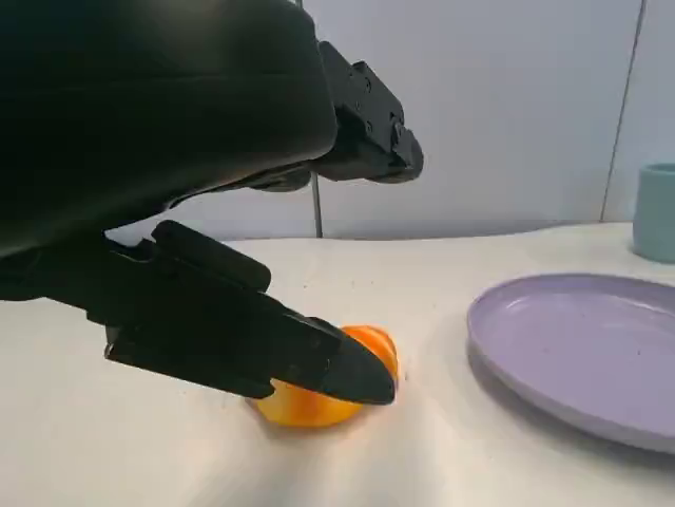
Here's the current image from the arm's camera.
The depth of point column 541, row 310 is 35.6 cm.
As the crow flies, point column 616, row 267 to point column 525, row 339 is 20.4 cm.
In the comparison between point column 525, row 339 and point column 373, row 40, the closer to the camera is point column 525, row 339.
